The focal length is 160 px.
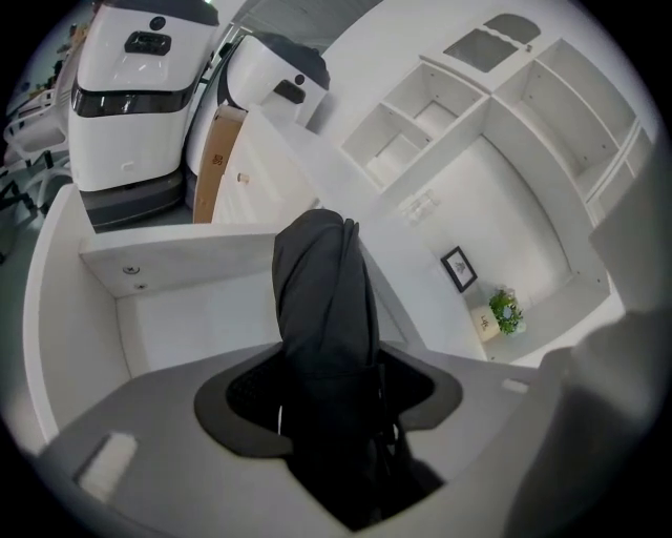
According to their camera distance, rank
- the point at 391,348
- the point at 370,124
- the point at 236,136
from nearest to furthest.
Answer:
1. the point at 391,348
2. the point at 236,136
3. the point at 370,124

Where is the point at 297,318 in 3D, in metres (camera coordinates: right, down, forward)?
(-0.023, 0.035, 0.101)

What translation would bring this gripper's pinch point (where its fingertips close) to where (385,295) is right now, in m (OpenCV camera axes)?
(0.044, -0.024, 0.040)

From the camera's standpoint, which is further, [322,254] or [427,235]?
[427,235]

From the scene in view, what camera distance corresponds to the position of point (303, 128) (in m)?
0.437

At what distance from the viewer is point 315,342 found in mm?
97

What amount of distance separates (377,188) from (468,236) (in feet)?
1.371

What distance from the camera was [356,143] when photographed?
0.547 m

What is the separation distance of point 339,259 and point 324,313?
0.129 ft

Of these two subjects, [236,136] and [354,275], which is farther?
[236,136]

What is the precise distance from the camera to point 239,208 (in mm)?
333

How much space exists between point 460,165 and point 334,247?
748 millimetres

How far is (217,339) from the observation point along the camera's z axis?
0.136 metres

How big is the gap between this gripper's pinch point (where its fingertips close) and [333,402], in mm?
45

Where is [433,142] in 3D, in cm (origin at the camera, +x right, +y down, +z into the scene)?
(29.3, -36.2, 34.6)

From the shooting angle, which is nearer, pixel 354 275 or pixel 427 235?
pixel 354 275

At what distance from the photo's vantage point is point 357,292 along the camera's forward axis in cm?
10.6

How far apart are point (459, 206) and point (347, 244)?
676mm

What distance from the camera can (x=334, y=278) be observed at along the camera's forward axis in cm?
10.6

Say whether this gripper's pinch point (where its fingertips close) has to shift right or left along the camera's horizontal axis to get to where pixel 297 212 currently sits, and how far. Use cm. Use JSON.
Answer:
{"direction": "left", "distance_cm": 5.8}

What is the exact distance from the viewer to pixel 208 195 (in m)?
0.540

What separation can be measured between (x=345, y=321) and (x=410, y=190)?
64.8 cm

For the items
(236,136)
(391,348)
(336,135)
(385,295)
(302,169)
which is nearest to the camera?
(391,348)

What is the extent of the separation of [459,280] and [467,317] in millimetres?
157

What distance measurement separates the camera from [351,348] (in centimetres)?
9.6

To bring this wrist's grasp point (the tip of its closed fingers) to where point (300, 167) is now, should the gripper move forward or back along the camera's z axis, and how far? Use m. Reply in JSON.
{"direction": "forward", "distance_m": 0.076}

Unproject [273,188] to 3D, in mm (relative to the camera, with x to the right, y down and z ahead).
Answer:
(-100, -131, 242)
